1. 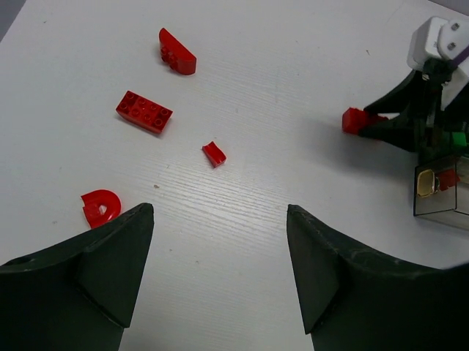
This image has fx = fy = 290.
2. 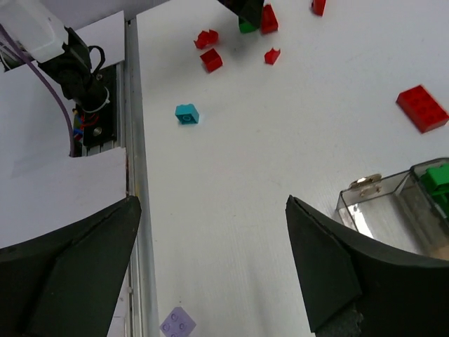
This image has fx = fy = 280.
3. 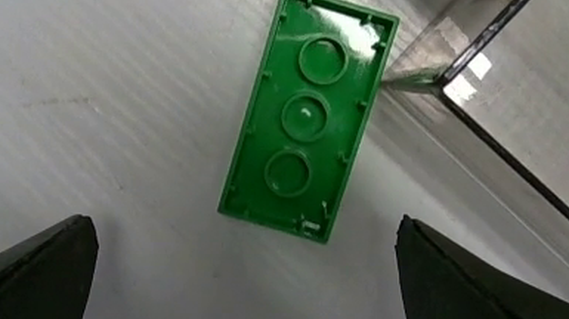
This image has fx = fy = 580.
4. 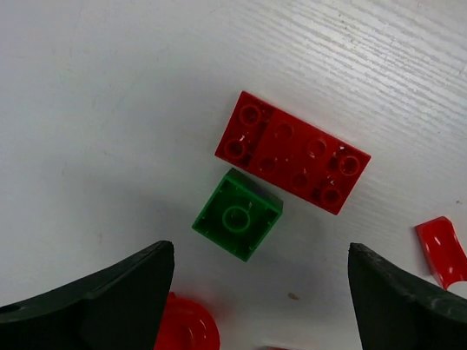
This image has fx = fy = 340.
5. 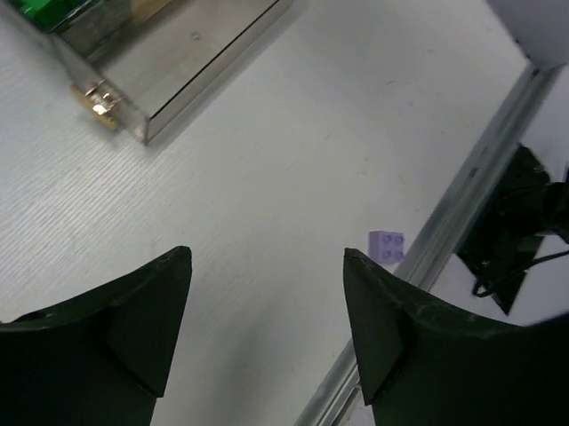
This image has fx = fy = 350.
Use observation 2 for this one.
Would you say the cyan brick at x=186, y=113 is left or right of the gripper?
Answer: left
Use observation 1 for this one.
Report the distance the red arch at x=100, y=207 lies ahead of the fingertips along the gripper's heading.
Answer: 10.2 centimeters
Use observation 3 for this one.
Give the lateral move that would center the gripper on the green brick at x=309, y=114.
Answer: 1.7 centimeters to the right
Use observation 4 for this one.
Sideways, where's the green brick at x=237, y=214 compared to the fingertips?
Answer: 1.1 centimeters to the left
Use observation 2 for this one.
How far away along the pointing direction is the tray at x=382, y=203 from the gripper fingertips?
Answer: 11.2 centimeters
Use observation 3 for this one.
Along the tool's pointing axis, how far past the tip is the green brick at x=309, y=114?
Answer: 2.9 centimeters
